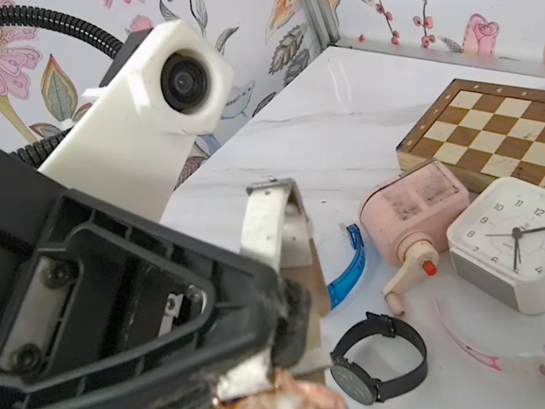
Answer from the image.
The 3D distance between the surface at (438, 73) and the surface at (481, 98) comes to 4.9 inches.
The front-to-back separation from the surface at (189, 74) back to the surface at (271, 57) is 26.1 inches.
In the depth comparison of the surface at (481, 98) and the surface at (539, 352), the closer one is the surface at (539, 352).
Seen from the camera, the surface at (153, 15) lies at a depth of 26.9 inches.
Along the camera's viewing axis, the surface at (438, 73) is 25.3 inches out.
